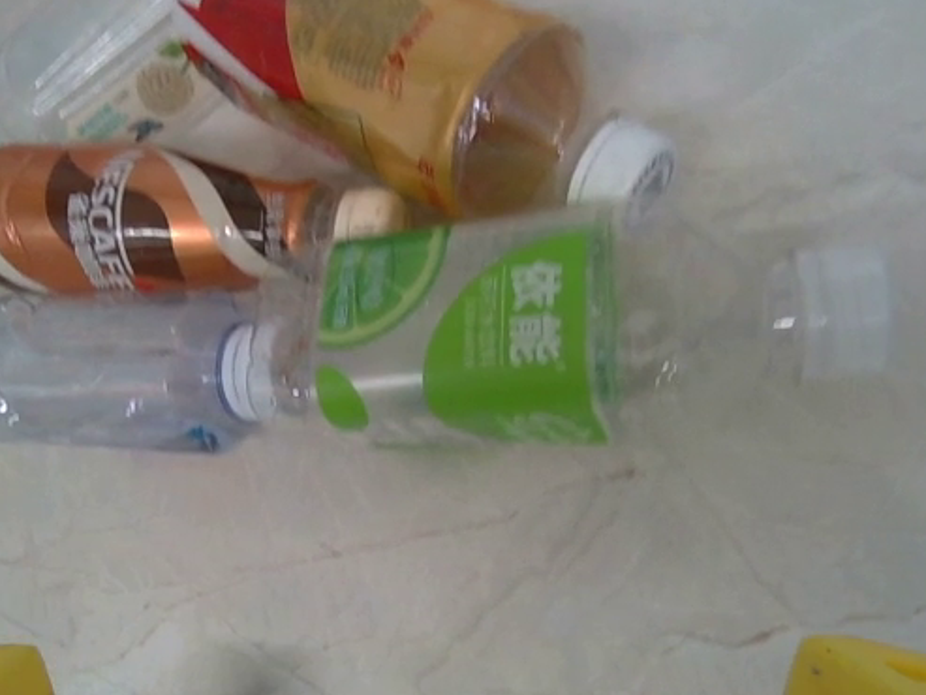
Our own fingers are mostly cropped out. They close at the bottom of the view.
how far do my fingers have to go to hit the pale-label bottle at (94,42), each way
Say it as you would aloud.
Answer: Left by twelve centimetres / up by seven centimetres / forward by twenty-five centimetres.
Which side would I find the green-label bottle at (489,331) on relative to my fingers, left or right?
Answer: Right.
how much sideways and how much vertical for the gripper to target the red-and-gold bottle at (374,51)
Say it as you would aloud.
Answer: Left by one centimetre / up by seven centimetres.
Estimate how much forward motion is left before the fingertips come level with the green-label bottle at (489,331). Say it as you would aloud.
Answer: Ten centimetres.
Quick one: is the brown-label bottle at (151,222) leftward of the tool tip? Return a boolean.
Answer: True
